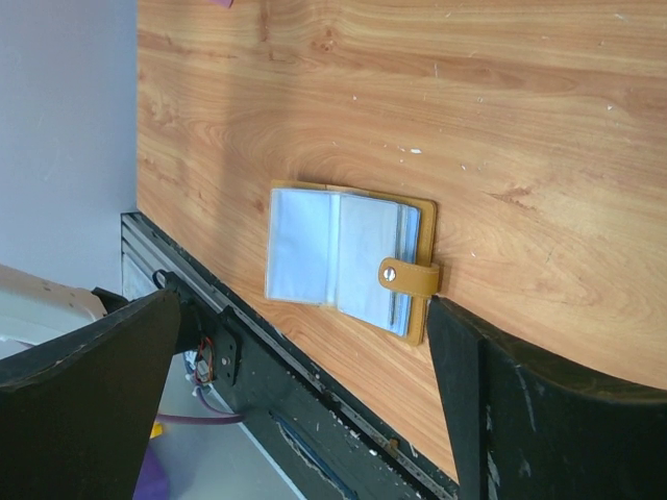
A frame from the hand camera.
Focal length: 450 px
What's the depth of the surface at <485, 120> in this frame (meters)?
It's about 0.264m away.
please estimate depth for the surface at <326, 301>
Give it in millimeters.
Approximately 372mm.
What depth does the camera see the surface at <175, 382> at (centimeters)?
Maybe 69.5cm.
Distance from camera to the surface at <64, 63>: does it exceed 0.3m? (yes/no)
Yes
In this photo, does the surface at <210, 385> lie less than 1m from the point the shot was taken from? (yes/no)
Yes
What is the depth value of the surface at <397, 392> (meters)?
It's about 0.346m away.
